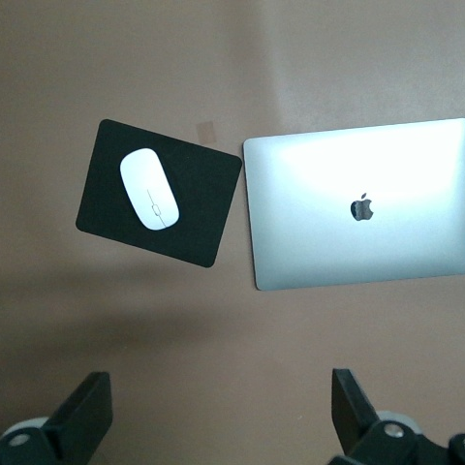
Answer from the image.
Query: Should the hand be moved left or right to match up with the silver-grey laptop @ (x=365, y=203)?
Result: right
Query: How far sideways must you move the gripper to be aligned with the white mouse @ (x=143, y=178) in m? Number only. Count right as positive.
Result: -0.129
Query: How much does the wrist need to advance for the fingertips to be even with the silver-grey laptop @ (x=365, y=203) in m? Number only.
Result: 0.356
